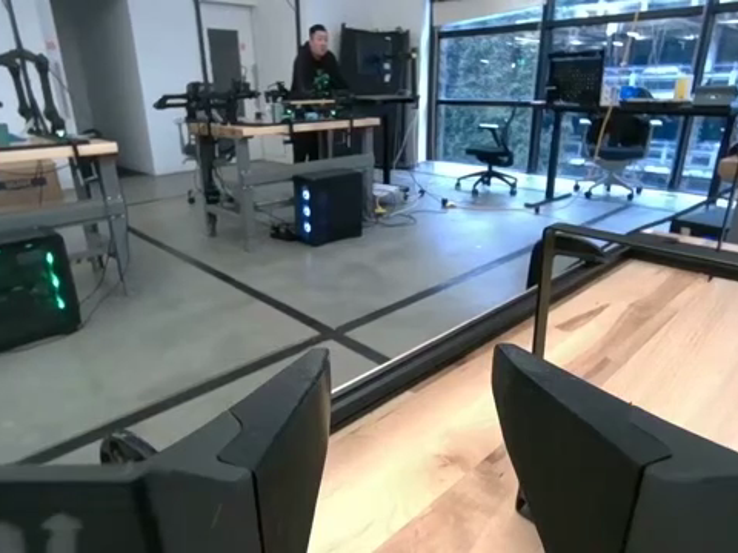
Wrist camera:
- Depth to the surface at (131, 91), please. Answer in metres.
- approximately 4.618 m
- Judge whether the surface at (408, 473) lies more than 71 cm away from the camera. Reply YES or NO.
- NO
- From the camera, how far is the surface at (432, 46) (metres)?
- approximately 4.597 m
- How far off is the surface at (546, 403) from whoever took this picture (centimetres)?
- approximately 8.0 cm
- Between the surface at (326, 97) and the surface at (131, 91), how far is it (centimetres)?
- approximately 253.9 cm
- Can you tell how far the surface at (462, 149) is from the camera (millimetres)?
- approximately 4629 mm
